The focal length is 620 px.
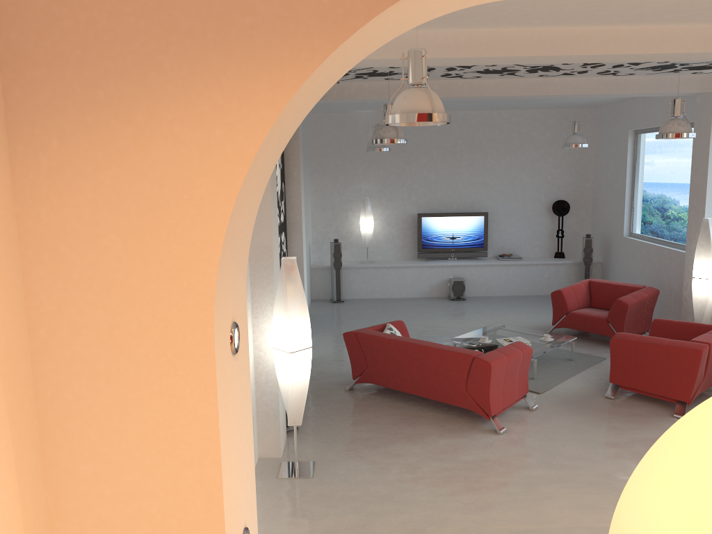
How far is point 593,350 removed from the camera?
324 inches

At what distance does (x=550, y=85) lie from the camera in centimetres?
755

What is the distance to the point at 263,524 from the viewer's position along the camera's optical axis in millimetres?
4338

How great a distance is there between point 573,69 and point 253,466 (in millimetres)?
6136

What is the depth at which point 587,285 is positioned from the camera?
9.19 meters

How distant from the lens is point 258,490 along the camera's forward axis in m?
4.80

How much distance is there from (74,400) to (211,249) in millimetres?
573

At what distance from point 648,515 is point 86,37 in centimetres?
225

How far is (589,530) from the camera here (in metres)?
4.20

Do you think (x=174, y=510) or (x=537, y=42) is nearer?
(x=174, y=510)

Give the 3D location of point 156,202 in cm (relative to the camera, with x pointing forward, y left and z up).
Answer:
(160, 52, 17)

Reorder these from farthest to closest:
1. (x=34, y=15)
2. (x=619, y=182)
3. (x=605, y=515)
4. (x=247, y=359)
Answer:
(x=619, y=182) > (x=605, y=515) > (x=247, y=359) > (x=34, y=15)

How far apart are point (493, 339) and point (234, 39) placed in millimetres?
6723

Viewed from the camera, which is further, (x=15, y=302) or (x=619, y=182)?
(x=619, y=182)

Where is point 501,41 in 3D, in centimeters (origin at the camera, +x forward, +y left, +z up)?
(479, -113, 175)

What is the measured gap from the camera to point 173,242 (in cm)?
162

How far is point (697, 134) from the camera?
794 cm

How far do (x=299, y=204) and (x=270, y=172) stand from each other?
5.80 m

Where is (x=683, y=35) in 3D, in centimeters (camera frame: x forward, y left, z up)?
(479, -254, 180)

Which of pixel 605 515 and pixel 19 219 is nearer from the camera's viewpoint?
pixel 19 219

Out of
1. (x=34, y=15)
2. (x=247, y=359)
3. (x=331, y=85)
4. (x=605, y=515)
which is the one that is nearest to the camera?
(x=34, y=15)

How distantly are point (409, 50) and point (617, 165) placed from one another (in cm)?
861

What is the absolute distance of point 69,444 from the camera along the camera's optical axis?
1.71m
